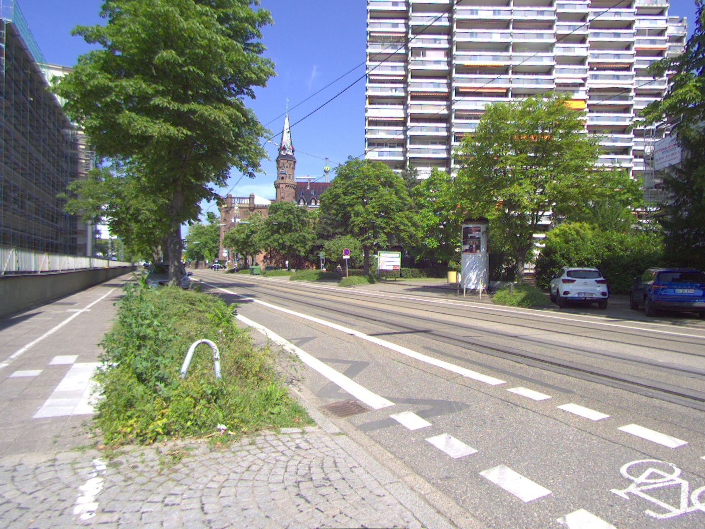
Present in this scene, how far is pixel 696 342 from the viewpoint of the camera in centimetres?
830

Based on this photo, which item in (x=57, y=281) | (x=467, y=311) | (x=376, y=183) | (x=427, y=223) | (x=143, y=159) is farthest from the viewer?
(x=427, y=223)

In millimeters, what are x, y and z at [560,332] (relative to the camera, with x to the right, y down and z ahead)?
(4569, 1440, 9385)

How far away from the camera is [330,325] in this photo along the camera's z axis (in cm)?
1035

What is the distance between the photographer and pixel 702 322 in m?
12.4

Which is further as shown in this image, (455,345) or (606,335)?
(606,335)

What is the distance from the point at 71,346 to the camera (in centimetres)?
713

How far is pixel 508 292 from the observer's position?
19310mm

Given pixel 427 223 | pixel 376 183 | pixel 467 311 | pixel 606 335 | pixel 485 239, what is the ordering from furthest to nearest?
1. pixel 427 223
2. pixel 376 183
3. pixel 485 239
4. pixel 467 311
5. pixel 606 335

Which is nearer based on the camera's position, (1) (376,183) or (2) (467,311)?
(2) (467,311)

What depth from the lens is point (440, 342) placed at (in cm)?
817

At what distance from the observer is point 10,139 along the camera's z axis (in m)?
40.5

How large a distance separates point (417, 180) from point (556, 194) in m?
34.9

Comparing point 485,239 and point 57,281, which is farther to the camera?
point 485,239

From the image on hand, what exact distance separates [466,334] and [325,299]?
9.80 m

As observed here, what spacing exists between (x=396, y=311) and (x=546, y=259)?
16043 millimetres

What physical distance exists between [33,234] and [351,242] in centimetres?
3427

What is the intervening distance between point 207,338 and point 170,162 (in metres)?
6.80

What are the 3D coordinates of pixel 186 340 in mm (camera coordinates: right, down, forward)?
(-2617, 1157, 6928)

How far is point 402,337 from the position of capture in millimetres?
8800

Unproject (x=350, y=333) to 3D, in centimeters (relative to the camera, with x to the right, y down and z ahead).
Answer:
(-4, 142, 934)

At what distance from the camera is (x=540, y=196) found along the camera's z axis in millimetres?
20392

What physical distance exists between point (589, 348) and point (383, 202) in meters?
28.3
